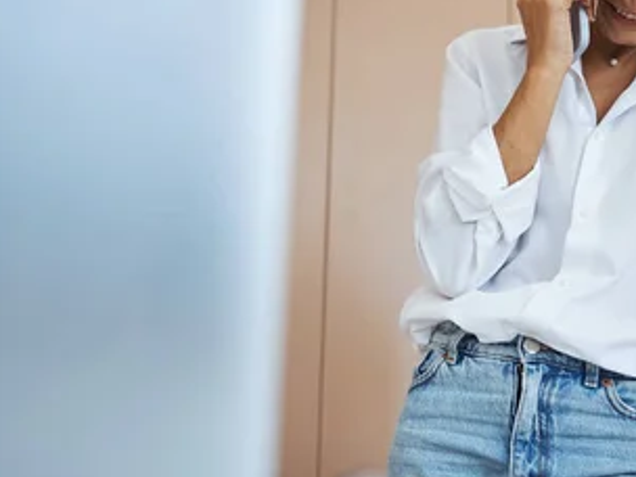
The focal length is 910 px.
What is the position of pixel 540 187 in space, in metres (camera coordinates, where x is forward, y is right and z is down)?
(0.89, 0.22, -0.05)

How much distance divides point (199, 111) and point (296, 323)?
4.20 feet

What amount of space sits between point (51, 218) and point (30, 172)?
15 mm

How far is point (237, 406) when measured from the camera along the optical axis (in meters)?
0.27

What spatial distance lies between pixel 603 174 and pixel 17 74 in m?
0.71

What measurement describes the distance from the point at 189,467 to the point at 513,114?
653mm

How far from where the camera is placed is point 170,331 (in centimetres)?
27

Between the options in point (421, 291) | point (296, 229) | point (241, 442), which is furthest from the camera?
point (296, 229)

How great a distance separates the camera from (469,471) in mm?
771

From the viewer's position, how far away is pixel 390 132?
1.65 metres

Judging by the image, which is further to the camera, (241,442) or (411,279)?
(411,279)

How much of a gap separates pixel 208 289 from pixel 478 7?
1.60 m

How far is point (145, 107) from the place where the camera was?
0.28 meters

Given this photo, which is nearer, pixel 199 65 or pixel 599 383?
pixel 199 65

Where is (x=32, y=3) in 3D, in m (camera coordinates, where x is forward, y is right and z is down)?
(0.28, -0.09, -0.07)

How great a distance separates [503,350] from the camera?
2.55ft

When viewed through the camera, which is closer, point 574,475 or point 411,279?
point 574,475

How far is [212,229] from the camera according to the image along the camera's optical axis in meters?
0.27

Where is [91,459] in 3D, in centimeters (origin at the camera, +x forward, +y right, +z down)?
(27, -7, 6)

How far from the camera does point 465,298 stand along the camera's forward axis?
2.62 feet

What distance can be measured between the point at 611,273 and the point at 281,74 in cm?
60

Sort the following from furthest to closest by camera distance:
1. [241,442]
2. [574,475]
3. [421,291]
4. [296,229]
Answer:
[296,229]
[421,291]
[574,475]
[241,442]

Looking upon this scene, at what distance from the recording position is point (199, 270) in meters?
0.27
